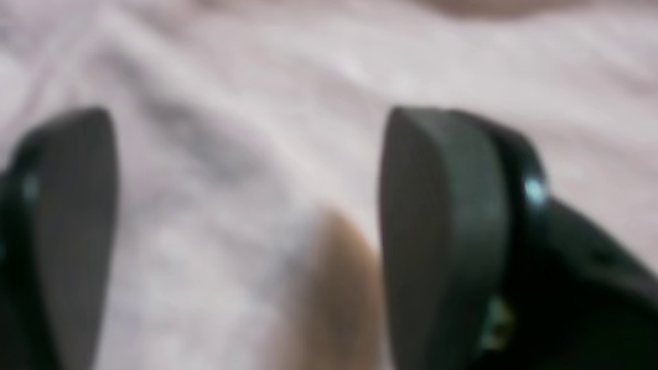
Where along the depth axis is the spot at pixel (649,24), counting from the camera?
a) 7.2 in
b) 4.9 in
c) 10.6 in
a)
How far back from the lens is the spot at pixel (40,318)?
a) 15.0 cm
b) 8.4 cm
b)
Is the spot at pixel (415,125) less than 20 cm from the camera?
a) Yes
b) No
a)
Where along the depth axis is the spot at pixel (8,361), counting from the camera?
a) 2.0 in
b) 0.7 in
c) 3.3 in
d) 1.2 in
c)
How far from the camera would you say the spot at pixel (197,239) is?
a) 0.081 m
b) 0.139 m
b)
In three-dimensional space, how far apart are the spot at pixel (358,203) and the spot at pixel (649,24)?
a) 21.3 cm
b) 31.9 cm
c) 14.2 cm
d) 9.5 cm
d)
